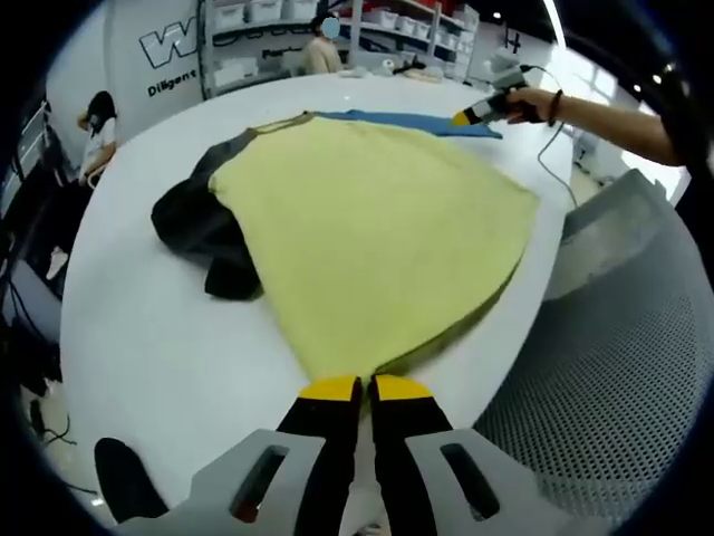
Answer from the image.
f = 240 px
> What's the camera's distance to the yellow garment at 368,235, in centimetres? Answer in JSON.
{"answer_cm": 18.6}
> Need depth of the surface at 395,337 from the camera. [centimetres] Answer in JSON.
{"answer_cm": 13.5}
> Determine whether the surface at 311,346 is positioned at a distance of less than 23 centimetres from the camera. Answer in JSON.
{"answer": true}
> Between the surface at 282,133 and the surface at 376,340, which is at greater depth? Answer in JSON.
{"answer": "surface at 282,133"}
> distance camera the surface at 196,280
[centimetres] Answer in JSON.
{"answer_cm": 15.7}
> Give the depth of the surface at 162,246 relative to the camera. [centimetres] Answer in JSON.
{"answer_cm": 17.5}
